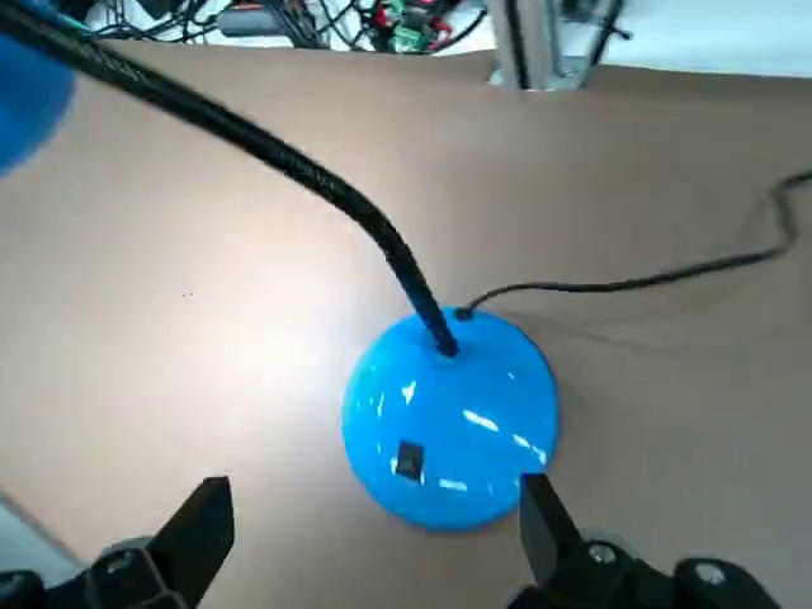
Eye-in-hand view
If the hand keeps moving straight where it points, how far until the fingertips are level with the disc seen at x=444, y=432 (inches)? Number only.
5.3
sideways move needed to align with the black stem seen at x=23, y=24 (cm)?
left by 7.9
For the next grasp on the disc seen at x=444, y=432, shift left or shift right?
right
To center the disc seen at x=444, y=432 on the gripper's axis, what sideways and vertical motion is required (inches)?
right by 1.2, then down by 1.4
